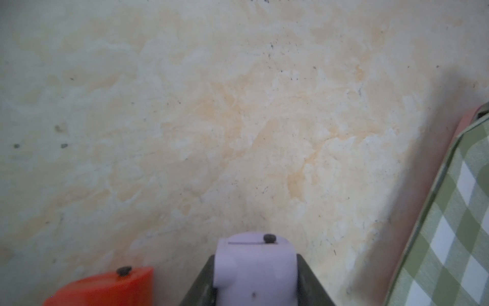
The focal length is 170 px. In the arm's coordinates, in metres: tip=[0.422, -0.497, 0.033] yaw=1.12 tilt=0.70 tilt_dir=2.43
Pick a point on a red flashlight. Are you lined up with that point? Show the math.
Red flashlight: pixel (106, 288)
Going straight down, the gripper lands at: (250, 259)
Error right in the image: about -0.067 m
Error up in the image: about -0.006 m
Image right, in the arm's axes = (cos(yaw), sin(yaw)) = (cos(1.12), sin(1.12)) = (0.436, 0.900)
Image up, in the arm's axes = (-sin(yaw), cos(yaw)) = (-0.900, 0.436)
Move = error right * image right + error up * image up = -0.067 * (0.436, 0.900) + (-0.006) * (-0.900, 0.436) = (-0.024, -0.063) m
Goal = tip + move = (0.422, -0.497) + (-0.024, -0.063) = (0.398, -0.560) m
Distance to move = sqrt((-0.024)^2 + (-0.063)^2) = 0.067 m
Lined up (within 0.02 m)? 0.067 >= 0.02, so no
